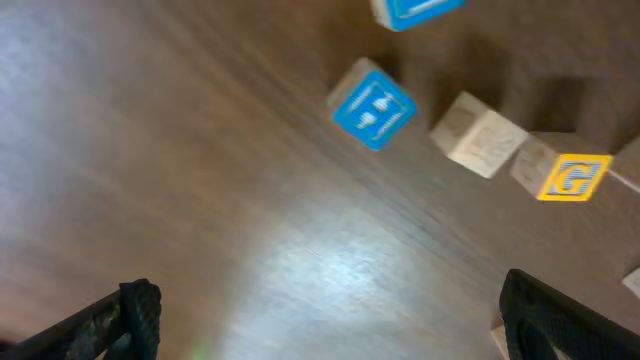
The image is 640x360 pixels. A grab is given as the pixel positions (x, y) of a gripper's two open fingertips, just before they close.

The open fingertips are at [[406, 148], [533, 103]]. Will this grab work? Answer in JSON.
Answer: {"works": true}

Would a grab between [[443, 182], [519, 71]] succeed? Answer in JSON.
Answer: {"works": true}

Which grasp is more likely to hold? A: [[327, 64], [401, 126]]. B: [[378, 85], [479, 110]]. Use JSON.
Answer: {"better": "A", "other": "finger_hits_object"}

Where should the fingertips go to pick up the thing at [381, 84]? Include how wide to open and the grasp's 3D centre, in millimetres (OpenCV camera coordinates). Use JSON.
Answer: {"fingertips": [[333, 140], [411, 53]], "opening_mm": 60, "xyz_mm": [26, -43, 172]}

